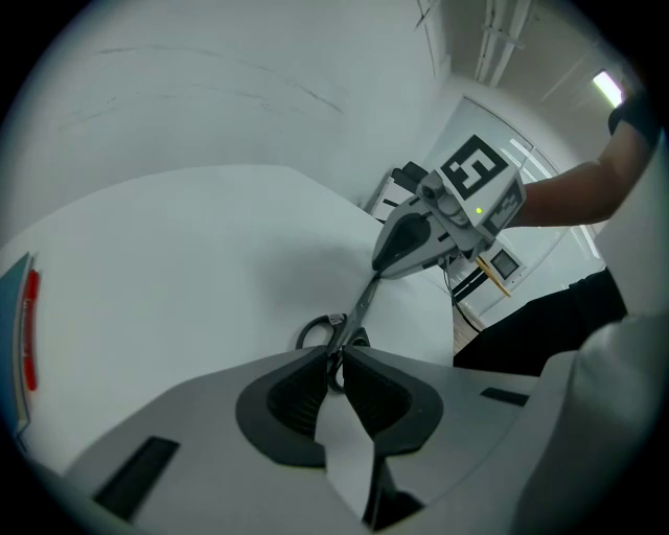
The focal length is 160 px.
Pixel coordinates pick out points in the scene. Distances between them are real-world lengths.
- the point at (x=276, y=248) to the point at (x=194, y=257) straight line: 3.5 inches
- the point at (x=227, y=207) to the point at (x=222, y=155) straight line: 17.2 inches
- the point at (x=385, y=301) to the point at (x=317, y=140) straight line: 34.1 inches
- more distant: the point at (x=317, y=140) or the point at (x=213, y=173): The point at (x=317, y=140)
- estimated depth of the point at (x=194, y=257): 5.0 inches
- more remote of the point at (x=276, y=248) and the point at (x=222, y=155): The point at (x=222, y=155)
